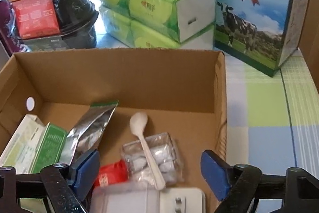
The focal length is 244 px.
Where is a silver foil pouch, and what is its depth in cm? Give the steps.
Location: (89, 131)
Endpoints: (73, 126), (100, 139)
Span in the image = √((100 - 73)² + (139 - 126)²) = 30 px
True span ≈ 4.4 cm
Depth = focal length × true span / span in the image = 244 × 4.4 / 30 = 35.8 cm
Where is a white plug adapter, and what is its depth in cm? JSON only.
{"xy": [177, 202], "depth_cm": 27.1}
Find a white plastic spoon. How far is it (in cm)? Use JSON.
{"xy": [147, 147], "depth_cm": 32.5}
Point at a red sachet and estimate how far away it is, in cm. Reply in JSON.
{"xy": [111, 172], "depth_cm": 32.1}
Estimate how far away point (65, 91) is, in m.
0.414
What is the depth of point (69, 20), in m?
0.451
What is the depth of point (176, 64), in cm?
32.0
